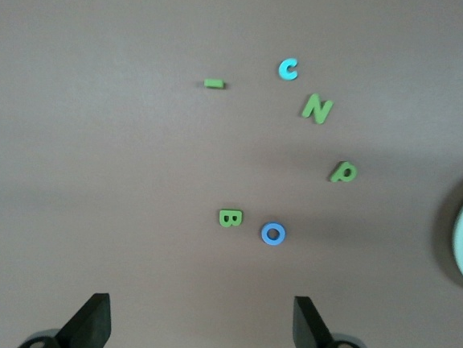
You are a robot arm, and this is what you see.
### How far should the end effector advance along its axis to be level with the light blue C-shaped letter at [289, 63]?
9.7 inches

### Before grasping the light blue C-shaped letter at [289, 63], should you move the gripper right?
yes

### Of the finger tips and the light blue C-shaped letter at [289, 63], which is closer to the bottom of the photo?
the finger tips

